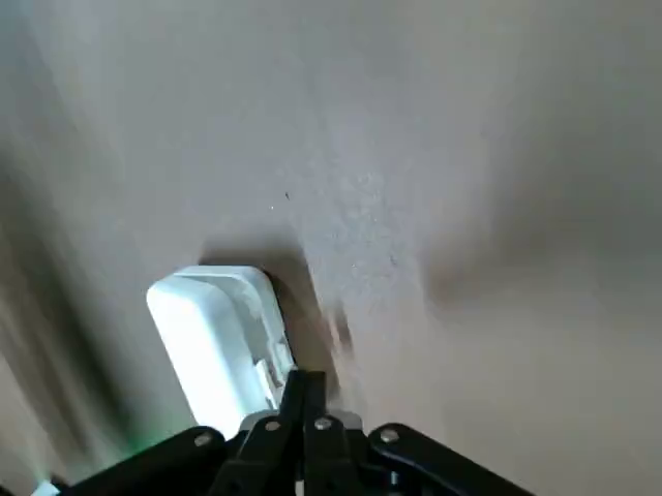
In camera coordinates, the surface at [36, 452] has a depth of 69.6 cm.
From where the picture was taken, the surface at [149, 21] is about 19.8 cm away.
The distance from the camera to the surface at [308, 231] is 19.9 cm.
